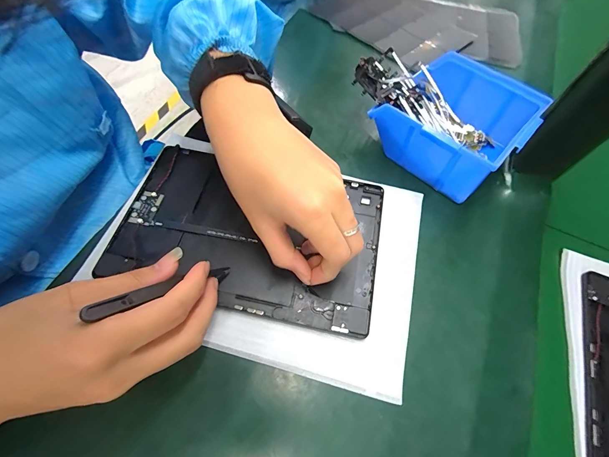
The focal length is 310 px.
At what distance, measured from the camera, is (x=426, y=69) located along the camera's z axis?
1.199 feet

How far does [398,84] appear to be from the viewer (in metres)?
0.338

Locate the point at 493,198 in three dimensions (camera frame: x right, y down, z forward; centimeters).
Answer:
(19.9, -3.1, 32.8)

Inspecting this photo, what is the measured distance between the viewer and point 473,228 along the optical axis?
12.25 inches

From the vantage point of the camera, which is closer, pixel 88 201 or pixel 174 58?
pixel 174 58

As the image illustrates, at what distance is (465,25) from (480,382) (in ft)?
1.706

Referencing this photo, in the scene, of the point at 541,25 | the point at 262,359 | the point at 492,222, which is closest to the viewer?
the point at 262,359

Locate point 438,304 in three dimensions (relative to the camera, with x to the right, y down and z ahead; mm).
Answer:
(118, 67, 271)

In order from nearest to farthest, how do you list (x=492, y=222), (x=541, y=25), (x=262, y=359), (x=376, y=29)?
(x=262, y=359) → (x=492, y=222) → (x=376, y=29) → (x=541, y=25)

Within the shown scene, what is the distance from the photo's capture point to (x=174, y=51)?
0.256 metres

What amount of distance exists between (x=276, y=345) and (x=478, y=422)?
15.6 cm

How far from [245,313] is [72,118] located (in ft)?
0.759

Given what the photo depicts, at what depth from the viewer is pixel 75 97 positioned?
0.900ft

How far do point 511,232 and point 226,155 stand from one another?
28.2 cm

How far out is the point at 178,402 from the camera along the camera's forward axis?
22.0 cm

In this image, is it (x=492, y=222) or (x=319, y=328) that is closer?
(x=319, y=328)

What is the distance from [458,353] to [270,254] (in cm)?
17.2

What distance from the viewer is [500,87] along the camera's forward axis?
1.084 feet

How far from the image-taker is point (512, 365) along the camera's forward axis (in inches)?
9.61

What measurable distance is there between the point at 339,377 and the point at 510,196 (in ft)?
0.837

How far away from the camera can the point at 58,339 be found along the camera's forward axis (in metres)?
0.164

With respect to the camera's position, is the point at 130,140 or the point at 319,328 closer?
the point at 319,328

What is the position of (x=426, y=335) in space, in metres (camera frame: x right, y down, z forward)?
(0.102, 0.090, 0.257)
